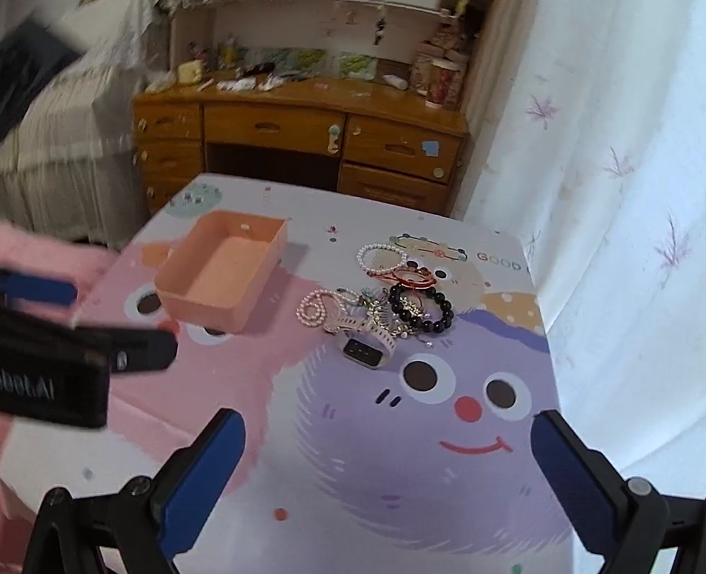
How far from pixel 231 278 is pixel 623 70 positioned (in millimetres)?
590

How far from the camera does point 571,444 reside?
0.248 feet

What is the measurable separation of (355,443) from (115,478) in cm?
25.5

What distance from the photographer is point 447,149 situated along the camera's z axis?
92.0cm

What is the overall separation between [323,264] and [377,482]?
1.001 feet

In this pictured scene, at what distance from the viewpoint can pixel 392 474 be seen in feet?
0.964

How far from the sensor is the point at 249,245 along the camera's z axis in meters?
0.505

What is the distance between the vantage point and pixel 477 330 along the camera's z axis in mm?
438

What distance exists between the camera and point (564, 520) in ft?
0.829

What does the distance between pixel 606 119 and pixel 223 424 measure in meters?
0.509

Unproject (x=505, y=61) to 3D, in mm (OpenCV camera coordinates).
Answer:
(324, -518, 603)

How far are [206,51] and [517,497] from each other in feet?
5.741

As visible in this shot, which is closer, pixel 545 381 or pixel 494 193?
pixel 545 381

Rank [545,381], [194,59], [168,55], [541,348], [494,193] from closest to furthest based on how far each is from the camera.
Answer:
1. [545,381]
2. [541,348]
3. [494,193]
4. [168,55]
5. [194,59]

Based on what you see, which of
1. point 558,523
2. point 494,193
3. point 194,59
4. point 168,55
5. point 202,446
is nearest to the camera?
point 202,446

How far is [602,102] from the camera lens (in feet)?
1.050

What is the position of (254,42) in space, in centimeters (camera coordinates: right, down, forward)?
(-46.8, -109.6, 122.8)

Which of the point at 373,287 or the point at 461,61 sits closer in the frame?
the point at 373,287

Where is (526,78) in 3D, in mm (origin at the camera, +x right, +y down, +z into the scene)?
(296, -383, 482)

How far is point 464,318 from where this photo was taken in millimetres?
451

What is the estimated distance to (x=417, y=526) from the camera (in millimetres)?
257

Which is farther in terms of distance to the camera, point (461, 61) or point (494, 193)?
point (461, 61)

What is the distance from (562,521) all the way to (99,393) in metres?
0.402
